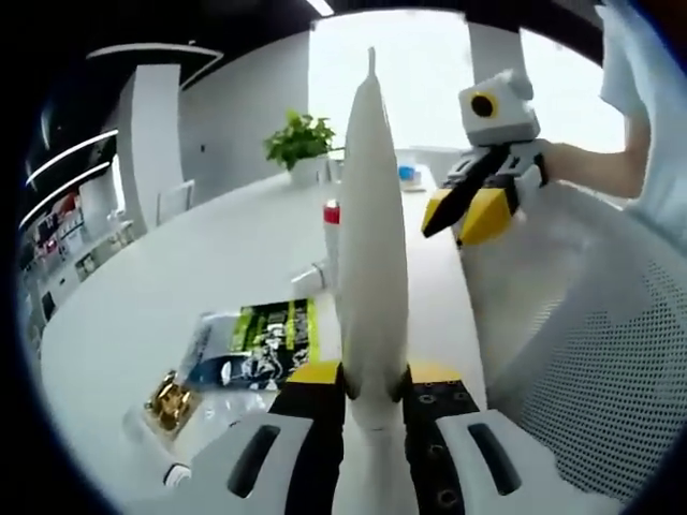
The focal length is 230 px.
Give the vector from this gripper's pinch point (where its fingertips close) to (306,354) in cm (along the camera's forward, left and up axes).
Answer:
(6.9, 5.3, -3.3)

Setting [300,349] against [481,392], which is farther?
[300,349]

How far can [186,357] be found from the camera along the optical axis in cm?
17.4

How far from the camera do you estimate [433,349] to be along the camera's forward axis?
0.652 feet

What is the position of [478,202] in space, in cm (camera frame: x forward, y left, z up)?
(13.7, -7.6, 4.2)

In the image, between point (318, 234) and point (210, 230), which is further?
point (210, 230)

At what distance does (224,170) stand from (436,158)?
242.3 cm

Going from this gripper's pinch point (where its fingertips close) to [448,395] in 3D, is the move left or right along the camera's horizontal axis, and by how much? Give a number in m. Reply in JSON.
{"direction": "right", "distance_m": 0.032}

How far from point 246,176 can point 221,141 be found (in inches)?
24.35

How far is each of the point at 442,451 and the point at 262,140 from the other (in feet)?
9.040

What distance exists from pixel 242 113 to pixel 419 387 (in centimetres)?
294.2

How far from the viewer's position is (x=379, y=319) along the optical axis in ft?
0.248

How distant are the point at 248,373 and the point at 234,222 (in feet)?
1.750

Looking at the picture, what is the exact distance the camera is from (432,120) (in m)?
1.862

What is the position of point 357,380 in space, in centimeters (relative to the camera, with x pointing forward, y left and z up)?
(8.8, 0.4, -5.0)

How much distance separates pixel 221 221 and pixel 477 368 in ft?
2.411

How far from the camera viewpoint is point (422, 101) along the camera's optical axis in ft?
5.818

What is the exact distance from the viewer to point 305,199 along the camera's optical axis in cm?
74.1

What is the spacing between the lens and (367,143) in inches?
2.44

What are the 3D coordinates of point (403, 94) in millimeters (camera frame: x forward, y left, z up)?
(1762, -359, 1665)

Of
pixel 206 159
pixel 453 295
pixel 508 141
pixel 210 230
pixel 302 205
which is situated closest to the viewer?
pixel 508 141

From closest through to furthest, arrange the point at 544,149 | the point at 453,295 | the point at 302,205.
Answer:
the point at 544,149 → the point at 453,295 → the point at 302,205

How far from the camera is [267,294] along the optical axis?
27.9cm

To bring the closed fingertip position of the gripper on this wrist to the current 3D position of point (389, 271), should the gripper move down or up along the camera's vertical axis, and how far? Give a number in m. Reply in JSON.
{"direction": "up", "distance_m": 0.048}

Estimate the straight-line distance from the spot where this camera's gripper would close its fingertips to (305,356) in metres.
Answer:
0.093

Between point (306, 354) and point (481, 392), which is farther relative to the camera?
point (306, 354)

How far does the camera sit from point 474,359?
18.2 cm
